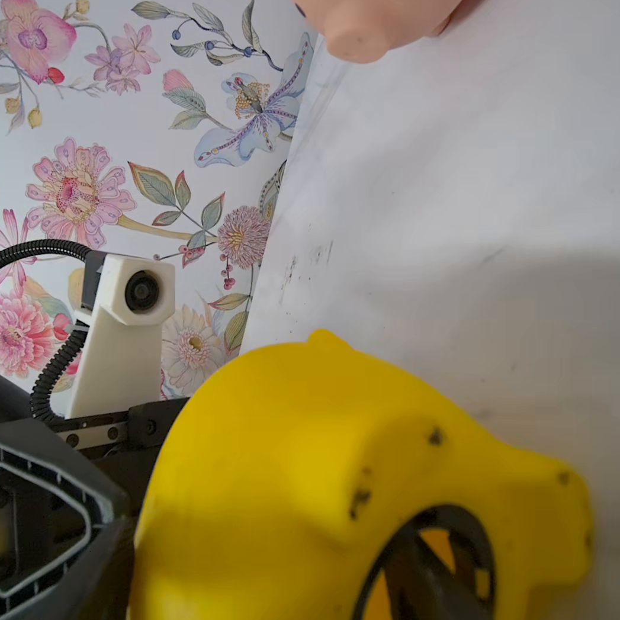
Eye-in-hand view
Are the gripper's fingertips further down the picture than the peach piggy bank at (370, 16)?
yes
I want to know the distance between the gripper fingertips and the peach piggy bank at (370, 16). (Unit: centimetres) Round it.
around 19 centimetres
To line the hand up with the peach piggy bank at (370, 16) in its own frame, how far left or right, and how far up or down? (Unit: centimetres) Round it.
5 centimetres right; 12 centimetres up
